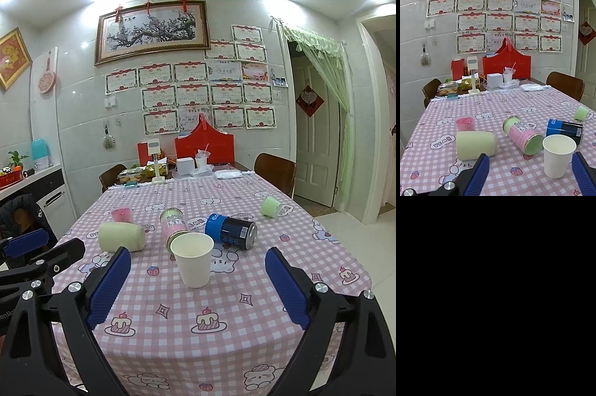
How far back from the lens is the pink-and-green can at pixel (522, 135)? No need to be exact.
0.38 metres
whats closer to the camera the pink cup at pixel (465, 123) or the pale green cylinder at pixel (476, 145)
the pale green cylinder
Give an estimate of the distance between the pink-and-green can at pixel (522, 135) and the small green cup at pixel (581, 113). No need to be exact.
0.30 metres
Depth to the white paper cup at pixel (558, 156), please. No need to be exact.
0.27 metres
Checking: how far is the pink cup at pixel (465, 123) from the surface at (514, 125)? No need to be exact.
0.15 metres
